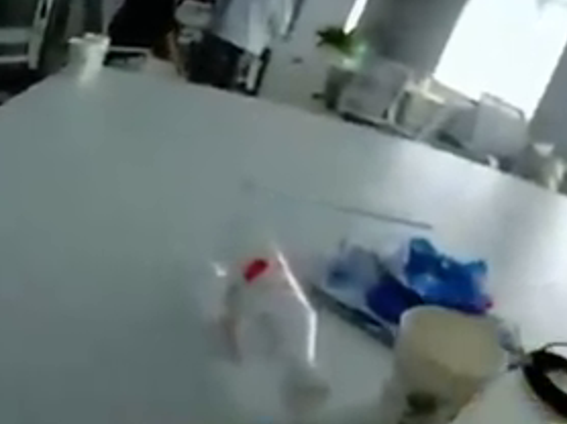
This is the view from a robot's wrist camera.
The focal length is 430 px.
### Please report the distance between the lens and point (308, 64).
Point (308, 64) sits about 324.0 cm away.

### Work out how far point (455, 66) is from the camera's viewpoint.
413.6 cm.

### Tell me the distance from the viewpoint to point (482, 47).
Somewhere near 377.0 cm.

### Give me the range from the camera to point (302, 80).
About 325.7 cm.

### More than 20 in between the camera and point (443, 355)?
no

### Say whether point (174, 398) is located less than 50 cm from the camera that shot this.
yes

